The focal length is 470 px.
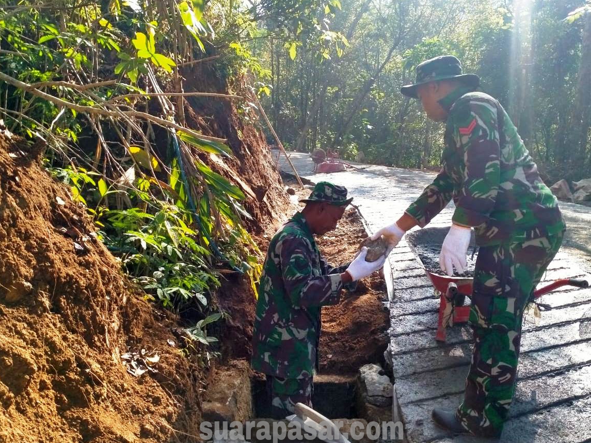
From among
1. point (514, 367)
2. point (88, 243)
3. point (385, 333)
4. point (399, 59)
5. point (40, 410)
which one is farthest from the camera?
point (399, 59)

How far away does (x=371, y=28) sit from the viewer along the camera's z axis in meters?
24.1

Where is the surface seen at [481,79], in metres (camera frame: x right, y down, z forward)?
(6.54, -5.00, 16.40)

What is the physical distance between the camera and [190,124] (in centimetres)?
574

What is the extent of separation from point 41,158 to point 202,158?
7.91 feet

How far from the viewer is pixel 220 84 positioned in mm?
6939

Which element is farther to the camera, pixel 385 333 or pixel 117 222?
pixel 385 333

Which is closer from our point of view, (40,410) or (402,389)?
(40,410)

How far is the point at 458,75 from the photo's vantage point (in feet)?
8.37

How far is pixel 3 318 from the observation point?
1920 millimetres

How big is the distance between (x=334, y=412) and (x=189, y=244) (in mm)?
1637

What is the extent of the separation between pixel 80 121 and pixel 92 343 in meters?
2.44

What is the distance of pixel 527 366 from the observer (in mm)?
2909

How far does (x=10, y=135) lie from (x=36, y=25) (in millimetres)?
1301

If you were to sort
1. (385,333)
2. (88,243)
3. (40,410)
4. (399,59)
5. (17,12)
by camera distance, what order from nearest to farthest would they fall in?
(40,410) → (88,243) → (17,12) → (385,333) → (399,59)

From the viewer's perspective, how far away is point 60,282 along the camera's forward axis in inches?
88.5

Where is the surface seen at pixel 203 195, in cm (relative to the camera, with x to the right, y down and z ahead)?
(-68, -19, 348)

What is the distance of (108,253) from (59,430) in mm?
1149

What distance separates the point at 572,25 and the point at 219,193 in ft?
50.7

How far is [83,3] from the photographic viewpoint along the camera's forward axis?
3.55 m

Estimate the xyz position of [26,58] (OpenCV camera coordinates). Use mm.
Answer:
(-1874, -1135, 3300)

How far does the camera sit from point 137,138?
4.39 m

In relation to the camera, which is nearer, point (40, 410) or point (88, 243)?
point (40, 410)
